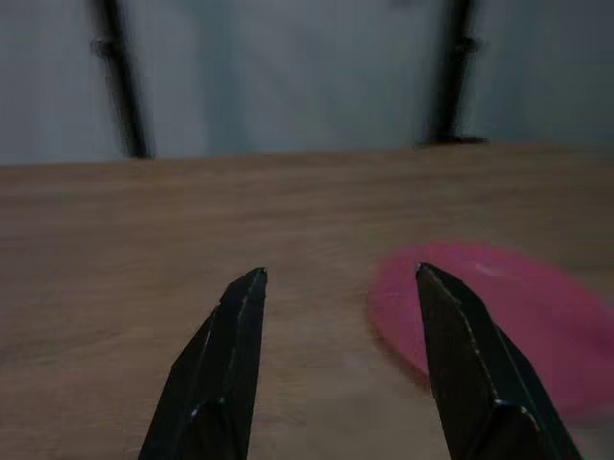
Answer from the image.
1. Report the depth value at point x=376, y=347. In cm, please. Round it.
30 cm
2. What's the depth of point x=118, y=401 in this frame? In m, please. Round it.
0.26 m
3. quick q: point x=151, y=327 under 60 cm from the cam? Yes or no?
yes
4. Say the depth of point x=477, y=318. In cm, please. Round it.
8 cm
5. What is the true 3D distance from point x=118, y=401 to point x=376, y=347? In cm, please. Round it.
18 cm
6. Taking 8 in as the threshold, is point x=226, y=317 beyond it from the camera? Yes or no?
no
